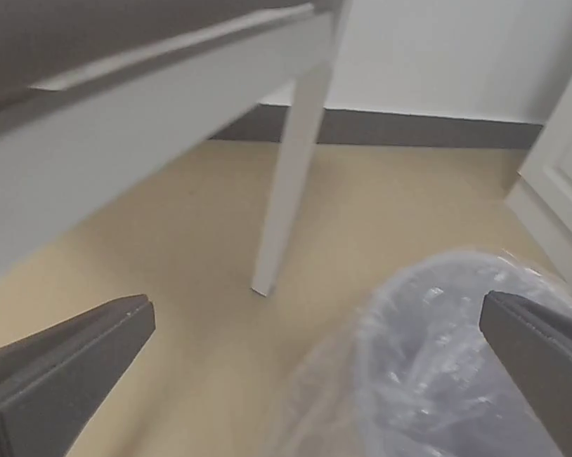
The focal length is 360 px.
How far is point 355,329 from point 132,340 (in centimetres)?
17.9

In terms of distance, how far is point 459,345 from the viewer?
311 millimetres

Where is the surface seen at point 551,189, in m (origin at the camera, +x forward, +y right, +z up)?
(0.616, 0.519, 0.050)

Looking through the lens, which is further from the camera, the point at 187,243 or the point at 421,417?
the point at 187,243

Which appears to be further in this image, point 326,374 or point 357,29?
point 357,29

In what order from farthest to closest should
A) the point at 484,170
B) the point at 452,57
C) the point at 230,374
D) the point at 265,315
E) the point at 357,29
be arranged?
the point at 484,170 > the point at 452,57 > the point at 357,29 > the point at 265,315 > the point at 230,374

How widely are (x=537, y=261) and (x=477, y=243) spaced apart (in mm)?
138

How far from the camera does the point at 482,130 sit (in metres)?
0.86

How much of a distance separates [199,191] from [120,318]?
555 mm

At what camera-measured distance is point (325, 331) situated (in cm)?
49.9

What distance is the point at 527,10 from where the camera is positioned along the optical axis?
0.61 metres

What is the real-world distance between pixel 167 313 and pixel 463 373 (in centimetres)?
34.7

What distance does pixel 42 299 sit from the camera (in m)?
0.44

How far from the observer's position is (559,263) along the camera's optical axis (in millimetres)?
631

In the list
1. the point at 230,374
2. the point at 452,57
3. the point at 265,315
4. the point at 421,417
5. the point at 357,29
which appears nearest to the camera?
the point at 421,417

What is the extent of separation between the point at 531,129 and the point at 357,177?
0.60 m

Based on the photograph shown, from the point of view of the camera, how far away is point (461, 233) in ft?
2.22

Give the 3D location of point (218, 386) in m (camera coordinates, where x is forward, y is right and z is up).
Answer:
(0.427, -0.078, -0.186)

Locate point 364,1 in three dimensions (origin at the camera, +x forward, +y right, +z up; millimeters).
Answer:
(561, 141, 403)

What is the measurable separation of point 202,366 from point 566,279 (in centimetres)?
65.9

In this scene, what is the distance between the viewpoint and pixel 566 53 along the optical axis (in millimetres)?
721

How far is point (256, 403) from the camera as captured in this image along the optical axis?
1.382 feet

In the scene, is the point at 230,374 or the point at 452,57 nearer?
the point at 230,374
